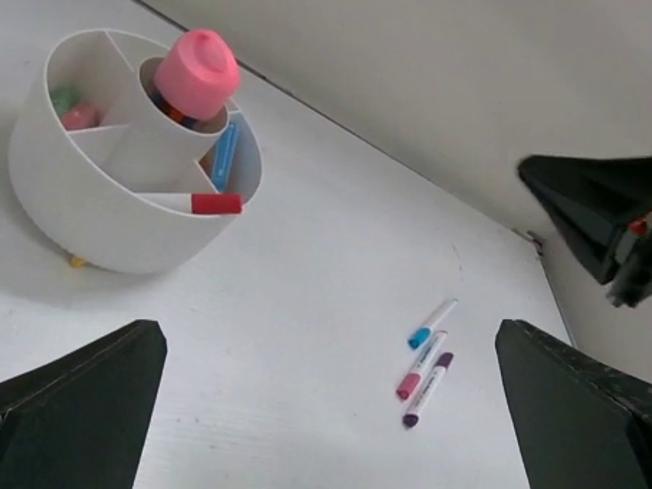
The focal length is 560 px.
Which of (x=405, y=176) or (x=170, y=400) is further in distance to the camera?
(x=405, y=176)

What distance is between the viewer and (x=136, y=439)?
5.21 inches

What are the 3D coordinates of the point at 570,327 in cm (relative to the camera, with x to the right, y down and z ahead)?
(41.2, 13.9, 92.3)

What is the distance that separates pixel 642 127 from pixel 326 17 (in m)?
0.499

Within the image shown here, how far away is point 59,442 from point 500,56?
71.0cm

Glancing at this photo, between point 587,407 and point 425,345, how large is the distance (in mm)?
499

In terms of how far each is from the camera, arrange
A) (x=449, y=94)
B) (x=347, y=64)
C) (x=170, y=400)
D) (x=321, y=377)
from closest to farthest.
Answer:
(x=170, y=400), (x=321, y=377), (x=347, y=64), (x=449, y=94)

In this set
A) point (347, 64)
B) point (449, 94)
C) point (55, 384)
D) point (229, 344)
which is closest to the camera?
point (55, 384)

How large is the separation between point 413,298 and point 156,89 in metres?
0.378

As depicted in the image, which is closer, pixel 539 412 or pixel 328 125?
pixel 539 412

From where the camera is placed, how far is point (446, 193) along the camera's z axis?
83.0 centimetres

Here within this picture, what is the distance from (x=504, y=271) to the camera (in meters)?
0.818

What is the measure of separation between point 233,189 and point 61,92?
0.121 metres

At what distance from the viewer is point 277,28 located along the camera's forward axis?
652 mm

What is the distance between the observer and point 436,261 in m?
0.699

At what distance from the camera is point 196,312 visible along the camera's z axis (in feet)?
1.367

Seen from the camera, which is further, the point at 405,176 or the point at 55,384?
the point at 405,176

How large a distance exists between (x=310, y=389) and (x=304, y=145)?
29.5 centimetres

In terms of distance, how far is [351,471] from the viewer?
0.431 metres

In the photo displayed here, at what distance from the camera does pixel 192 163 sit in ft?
1.184

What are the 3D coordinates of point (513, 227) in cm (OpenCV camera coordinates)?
(32.2, -2.8, 95.8)

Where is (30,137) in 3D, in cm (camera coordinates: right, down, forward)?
(-16.5, -6.0, 32.3)

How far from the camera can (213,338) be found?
0.415m
